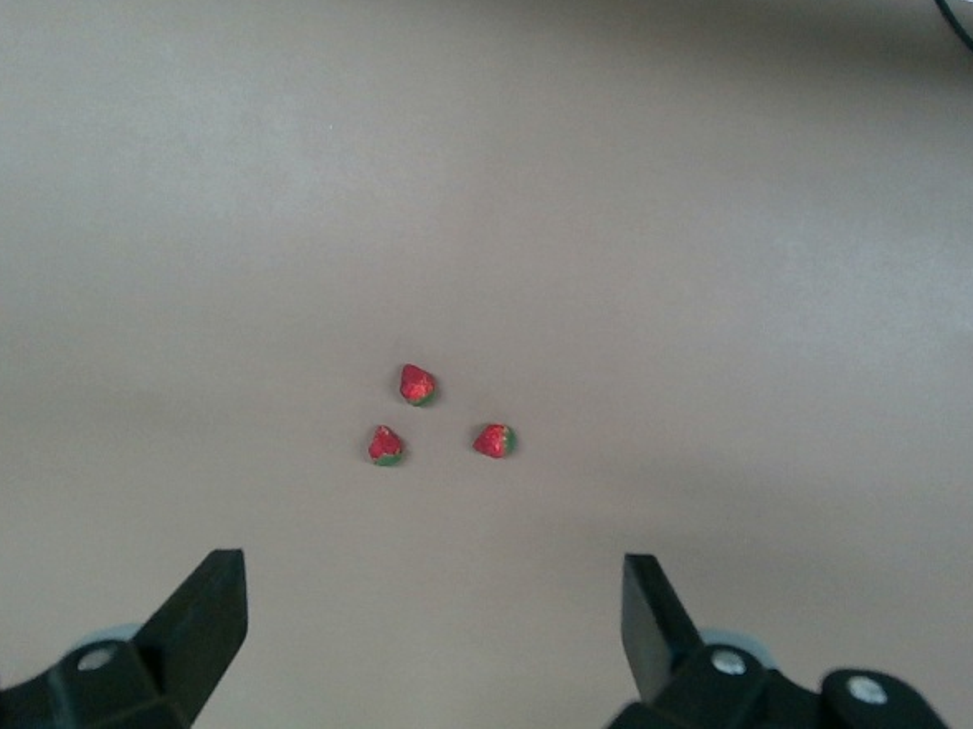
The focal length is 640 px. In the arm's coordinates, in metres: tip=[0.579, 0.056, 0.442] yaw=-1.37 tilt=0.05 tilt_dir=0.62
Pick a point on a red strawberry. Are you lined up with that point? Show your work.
Red strawberry: at (496, 440)
Where the gripper would land: (477, 366)
Gap right in the image ≈ 0.016 m
Gap up in the image ≈ -0.070 m
Image right, in the arm's axes = (cos(yaw), sin(yaw)) = (cos(-1.37), sin(-1.37)) = (0.199, -0.980)
Image up, in the arm's axes = (-sin(yaw), cos(yaw)) = (0.980, 0.199)
Move = gap right × image right + gap up × image up = 0.016 × (0.199, -0.980) + (-0.070) × (0.980, 0.199) = (-0.065, -0.030) m
Target = tip + move = (0.579, 0.056) + (-0.065, -0.030) = (0.514, 0.026) m
Distance to move = √((-0.065)² + (-0.030)²) = 0.072 m
Lined up (within 0.02 m)? 0.072 ≥ 0.02, so no
